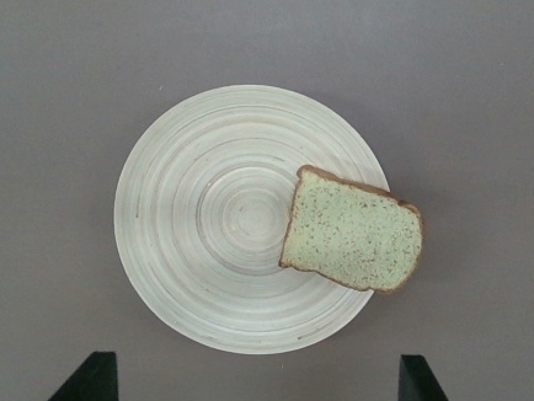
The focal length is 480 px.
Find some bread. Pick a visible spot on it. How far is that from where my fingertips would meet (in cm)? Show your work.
Where the fingertips would meet: pixel (260, 363), depth ≈ 16.4 cm
Bread: pixel (353, 234), depth ≈ 49.7 cm
Forward = object depth - fingertip depth = 49.7 - 16.4 = 33.3 cm
Right of the fingertips ≈ 7.6 cm
Down from the fingertips ≈ -1.0 cm
Straight-line distance = √(forward² + right² + down²) = √(33.3² + 7.6² + (-1.0)²) = 34.2 cm
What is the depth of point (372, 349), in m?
0.571
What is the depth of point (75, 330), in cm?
57.5
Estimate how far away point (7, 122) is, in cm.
52.7
